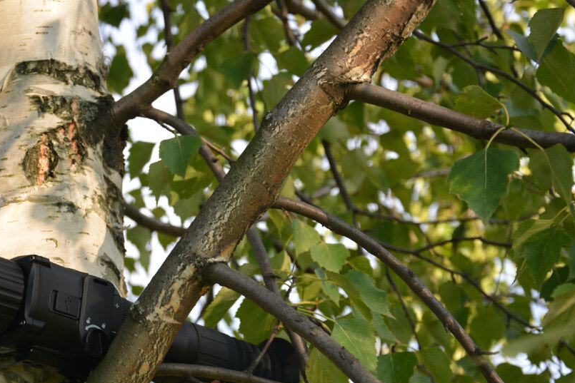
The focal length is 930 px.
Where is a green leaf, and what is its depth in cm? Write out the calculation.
Position in the image: (483, 179)
Opposite edges: (463, 200), (508, 150)
Size in pixels = sqrt((508 - 463)^2 + (200 - 150)^2) = 67 px
Real size: about 6.4 cm
Depth = focal length * real size / size in pixels = 930 * 6.4 / 67 = 88.8 cm
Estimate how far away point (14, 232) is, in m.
0.948
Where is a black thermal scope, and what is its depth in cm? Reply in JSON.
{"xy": [88, 325], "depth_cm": 85.7}
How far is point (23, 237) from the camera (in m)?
0.945
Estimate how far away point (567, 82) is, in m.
1.021
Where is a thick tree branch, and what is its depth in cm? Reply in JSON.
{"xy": [427, 299], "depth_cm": 86.6}
